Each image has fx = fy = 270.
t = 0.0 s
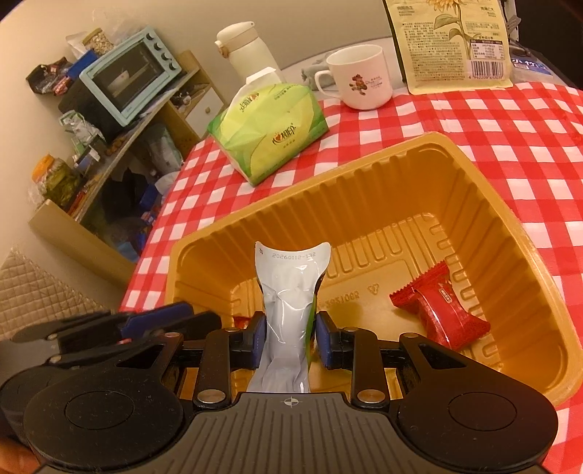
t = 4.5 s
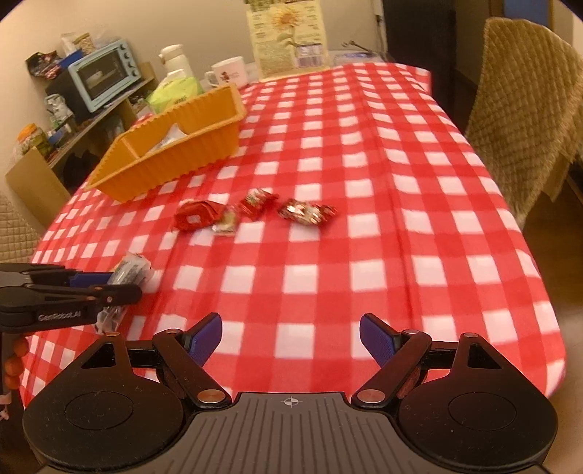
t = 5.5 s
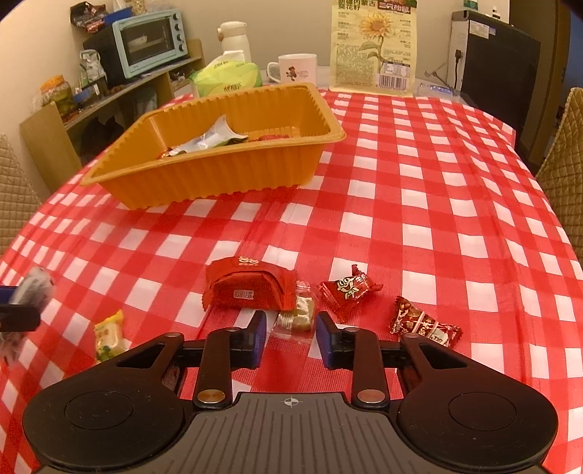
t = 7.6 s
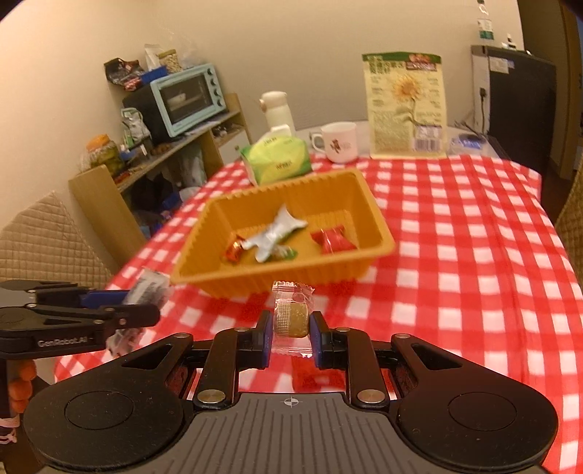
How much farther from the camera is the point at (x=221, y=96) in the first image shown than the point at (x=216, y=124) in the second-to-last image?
803 mm.
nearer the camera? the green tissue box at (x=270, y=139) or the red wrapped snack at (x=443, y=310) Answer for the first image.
The red wrapped snack.
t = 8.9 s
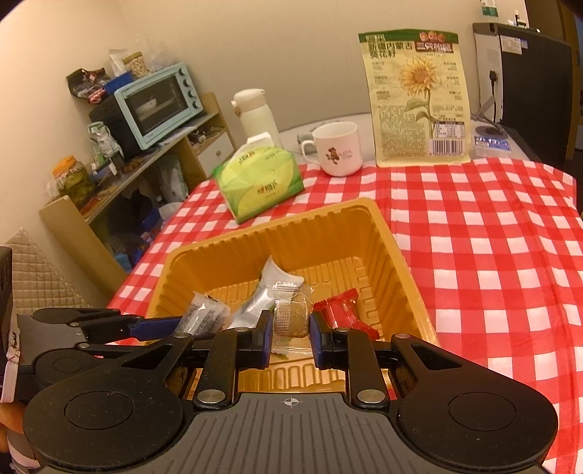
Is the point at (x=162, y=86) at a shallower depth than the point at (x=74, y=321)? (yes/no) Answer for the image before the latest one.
No.
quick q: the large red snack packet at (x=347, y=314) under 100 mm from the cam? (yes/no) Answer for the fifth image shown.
No.
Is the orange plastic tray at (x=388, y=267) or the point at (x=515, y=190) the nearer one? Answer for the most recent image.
The orange plastic tray at (x=388, y=267).
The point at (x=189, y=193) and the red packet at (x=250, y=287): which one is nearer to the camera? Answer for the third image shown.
The red packet at (x=250, y=287).
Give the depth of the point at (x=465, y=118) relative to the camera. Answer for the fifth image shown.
378 mm.
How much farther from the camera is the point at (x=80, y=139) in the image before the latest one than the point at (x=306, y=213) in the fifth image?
578 mm.
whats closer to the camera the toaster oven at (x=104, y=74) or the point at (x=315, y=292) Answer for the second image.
The point at (x=315, y=292).
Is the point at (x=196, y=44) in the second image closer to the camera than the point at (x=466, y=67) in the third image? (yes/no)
No.
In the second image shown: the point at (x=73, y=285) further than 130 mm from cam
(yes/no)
Yes.
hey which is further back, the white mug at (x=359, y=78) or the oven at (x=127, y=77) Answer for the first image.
The oven.
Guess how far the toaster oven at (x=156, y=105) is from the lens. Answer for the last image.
982 mm.
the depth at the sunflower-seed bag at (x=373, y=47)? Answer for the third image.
448 mm.
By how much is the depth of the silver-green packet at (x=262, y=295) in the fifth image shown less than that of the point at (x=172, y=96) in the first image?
644 mm.
